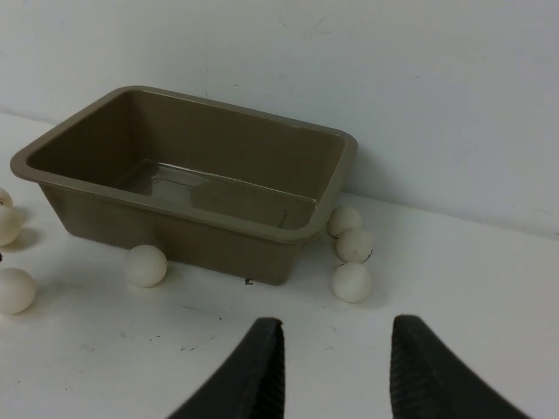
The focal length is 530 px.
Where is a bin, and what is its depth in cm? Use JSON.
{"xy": [170, 206], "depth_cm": 48.0}
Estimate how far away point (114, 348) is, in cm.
45.4
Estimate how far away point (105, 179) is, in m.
0.64
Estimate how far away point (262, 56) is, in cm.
62.0
